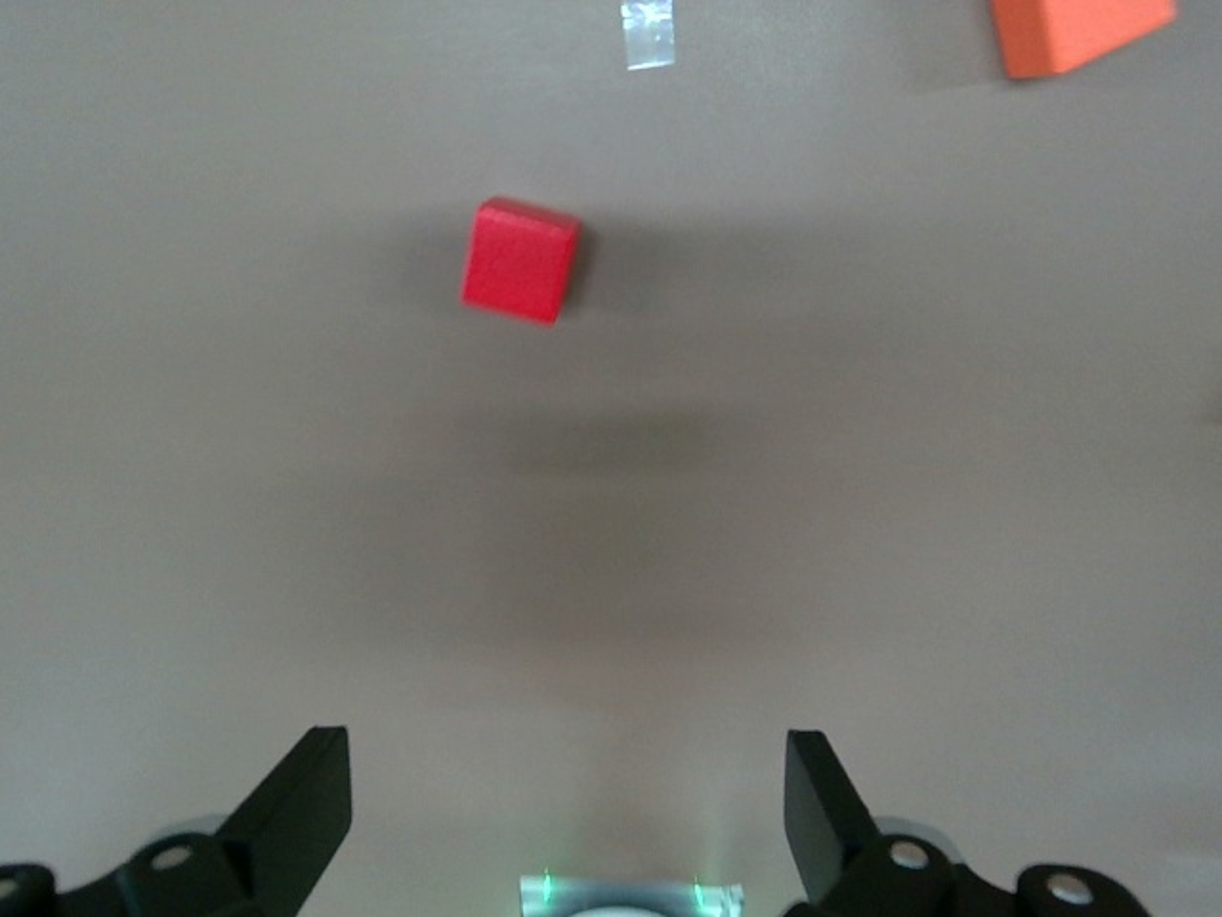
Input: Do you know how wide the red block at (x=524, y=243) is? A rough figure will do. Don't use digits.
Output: Fifty-one millimetres
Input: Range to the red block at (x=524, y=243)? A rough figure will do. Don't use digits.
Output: Three hundred sixty-eight millimetres
